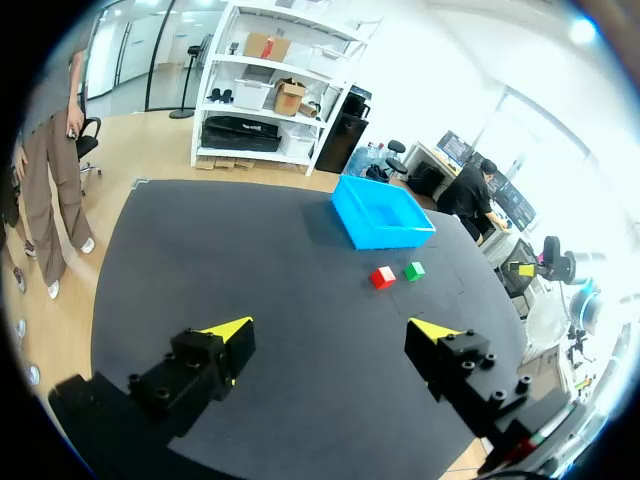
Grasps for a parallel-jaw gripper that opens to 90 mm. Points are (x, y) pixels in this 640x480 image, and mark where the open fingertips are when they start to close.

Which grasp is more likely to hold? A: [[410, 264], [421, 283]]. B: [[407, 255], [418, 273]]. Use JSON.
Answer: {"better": "A", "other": "slips"}

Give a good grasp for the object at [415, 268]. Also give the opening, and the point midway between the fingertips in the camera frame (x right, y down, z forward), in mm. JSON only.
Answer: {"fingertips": [[398, 264], [424, 279]], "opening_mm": 77, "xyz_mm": [181, 60, 434]}

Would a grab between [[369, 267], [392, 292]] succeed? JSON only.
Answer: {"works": true}

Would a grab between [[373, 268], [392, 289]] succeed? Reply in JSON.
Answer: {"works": true}

